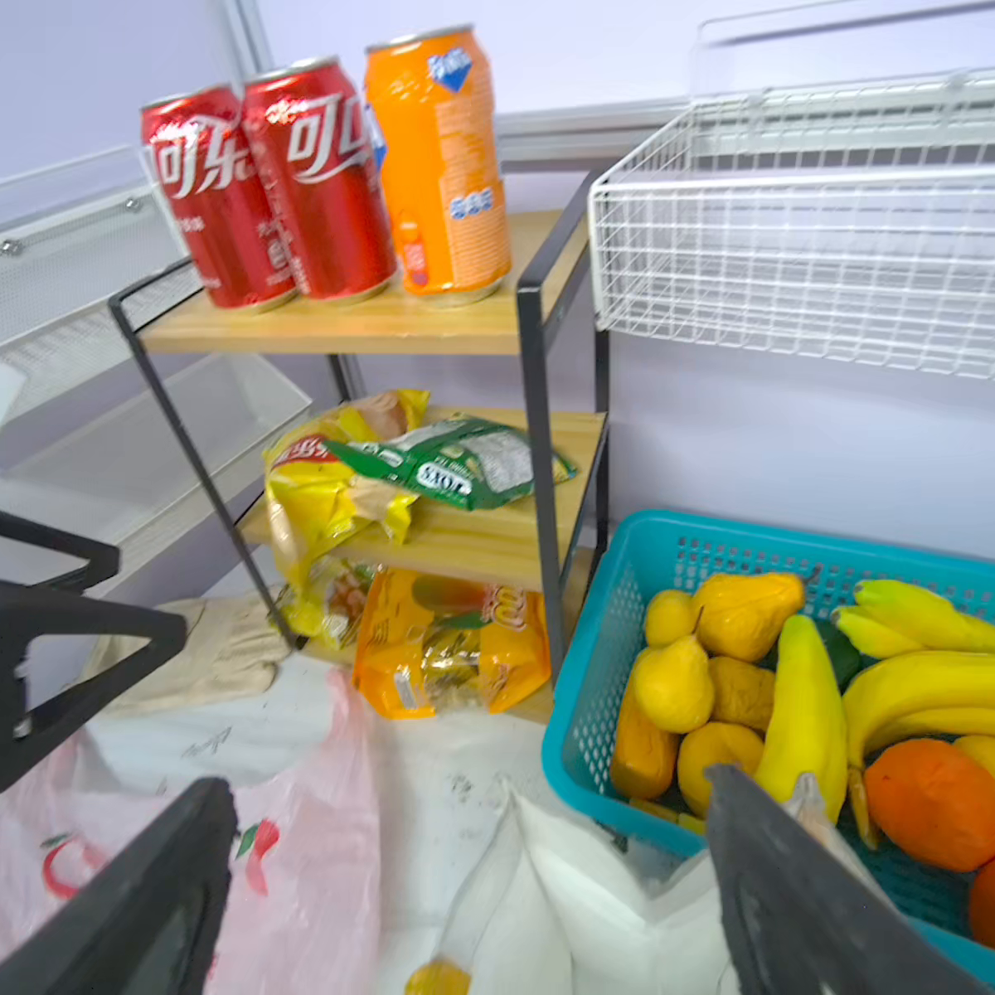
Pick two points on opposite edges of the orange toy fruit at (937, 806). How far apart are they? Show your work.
Actual size ≈ 6.8 cm
Edges: (902, 849), (975, 761)
Apparent size = √((975 − 902)² + (849 − 761)²) = 114 px
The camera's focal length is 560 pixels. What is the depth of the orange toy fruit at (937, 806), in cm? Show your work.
Depth = focal length × actual size ÷ apparent size = 560 × 6.8 ÷ 114 = 33.4 cm
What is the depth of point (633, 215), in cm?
30.0
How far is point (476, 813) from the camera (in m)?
0.448
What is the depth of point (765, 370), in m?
0.481
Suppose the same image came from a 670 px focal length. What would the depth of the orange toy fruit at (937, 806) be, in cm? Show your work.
Depth = focal length × actual size ÷ apparent size = 670 × 6.8 ÷ 114 = 40.0 cm
